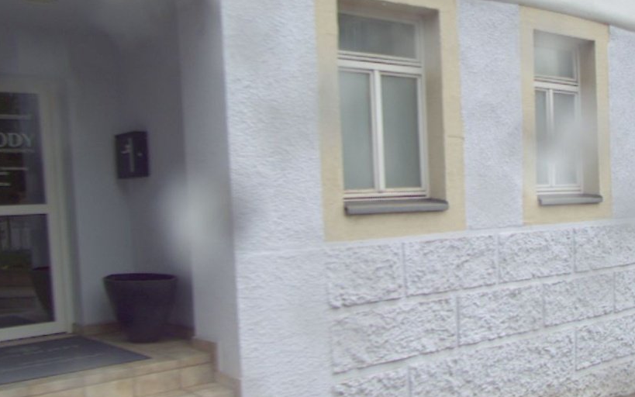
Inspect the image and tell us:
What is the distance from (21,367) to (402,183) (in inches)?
117

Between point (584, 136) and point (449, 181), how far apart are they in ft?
6.77

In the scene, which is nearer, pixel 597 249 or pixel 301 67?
pixel 301 67

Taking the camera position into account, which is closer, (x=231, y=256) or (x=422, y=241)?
(x=231, y=256)

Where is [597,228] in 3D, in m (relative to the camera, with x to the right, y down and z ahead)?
(2.68, 0.27, 7.12)

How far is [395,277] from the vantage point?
5667 millimetres

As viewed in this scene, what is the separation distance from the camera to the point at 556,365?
6.73m

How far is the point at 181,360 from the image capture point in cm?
506

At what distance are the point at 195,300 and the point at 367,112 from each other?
1.85m

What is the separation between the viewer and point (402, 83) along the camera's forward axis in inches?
243

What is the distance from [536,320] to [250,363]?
2877 millimetres

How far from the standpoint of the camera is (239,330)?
16.3 ft

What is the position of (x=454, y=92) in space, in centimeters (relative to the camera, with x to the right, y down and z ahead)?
(110, -81, 610)

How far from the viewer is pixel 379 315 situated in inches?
219

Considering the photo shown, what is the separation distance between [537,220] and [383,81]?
1.87 m

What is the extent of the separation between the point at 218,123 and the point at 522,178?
2.84 meters

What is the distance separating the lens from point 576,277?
272 inches

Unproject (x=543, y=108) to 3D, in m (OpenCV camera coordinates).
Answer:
(2.12, -0.82, 7.10)

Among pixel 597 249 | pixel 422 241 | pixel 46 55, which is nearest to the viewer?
pixel 422 241

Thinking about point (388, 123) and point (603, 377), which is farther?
point (603, 377)

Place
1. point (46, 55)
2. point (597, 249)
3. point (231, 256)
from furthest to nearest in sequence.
point (597, 249) > point (46, 55) > point (231, 256)

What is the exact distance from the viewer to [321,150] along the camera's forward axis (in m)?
5.37

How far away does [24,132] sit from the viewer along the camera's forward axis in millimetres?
6403
